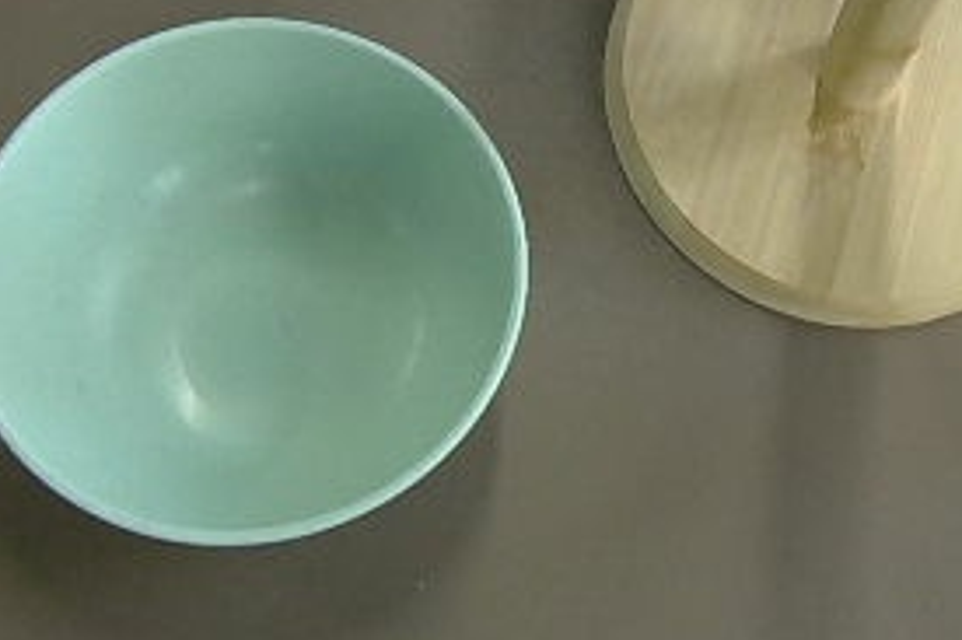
**Question:** More than 10 inches wide: is that true of the green bowl?
**Answer:** no

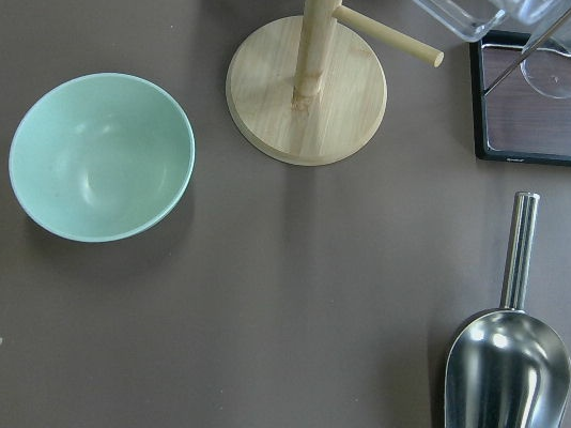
**Question:** More than 2.8 inches wide: is that true of the pale green bowl?
**Answer:** yes

